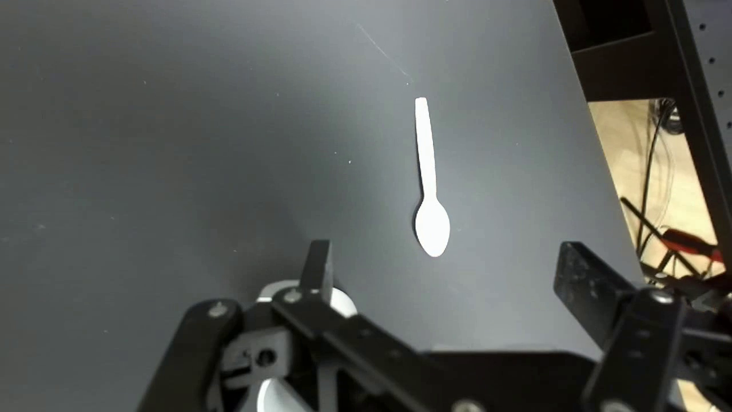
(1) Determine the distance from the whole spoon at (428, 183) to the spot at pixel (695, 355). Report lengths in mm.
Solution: 286
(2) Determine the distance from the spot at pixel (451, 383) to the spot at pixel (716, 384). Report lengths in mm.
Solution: 89
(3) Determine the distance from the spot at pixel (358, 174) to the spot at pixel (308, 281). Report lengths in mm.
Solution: 266
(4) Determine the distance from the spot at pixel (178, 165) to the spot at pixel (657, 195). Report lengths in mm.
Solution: 1356
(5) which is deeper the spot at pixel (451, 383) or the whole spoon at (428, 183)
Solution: whole spoon at (428, 183)
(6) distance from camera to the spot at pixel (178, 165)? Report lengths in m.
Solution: 0.377
